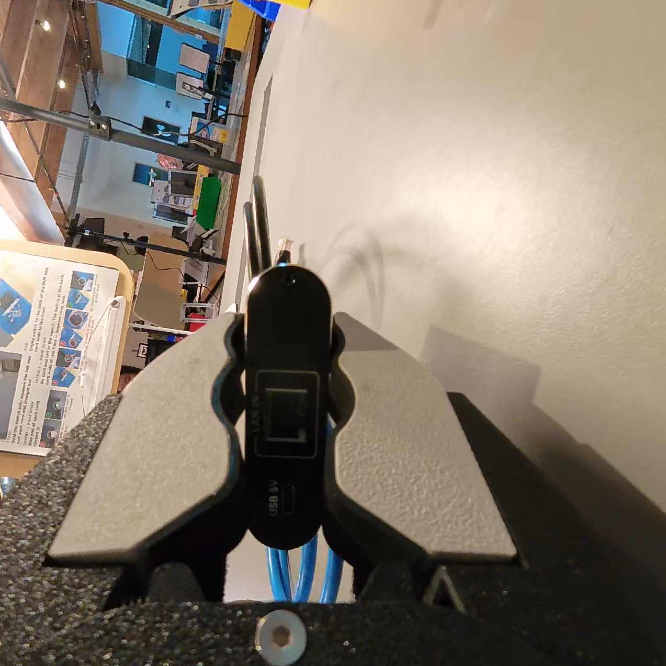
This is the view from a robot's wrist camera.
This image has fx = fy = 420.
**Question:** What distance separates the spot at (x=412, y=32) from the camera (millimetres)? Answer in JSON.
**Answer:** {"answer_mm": 228}

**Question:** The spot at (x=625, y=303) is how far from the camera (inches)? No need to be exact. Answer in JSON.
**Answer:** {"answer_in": 4}

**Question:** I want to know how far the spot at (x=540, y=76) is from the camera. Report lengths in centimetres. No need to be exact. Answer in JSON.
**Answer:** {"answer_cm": 14}

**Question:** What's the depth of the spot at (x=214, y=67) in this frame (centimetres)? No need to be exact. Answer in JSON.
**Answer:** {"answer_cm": 500}

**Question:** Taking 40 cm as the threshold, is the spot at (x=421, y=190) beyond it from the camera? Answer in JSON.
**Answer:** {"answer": false}

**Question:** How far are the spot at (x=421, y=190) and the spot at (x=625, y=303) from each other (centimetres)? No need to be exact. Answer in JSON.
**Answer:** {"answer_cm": 11}

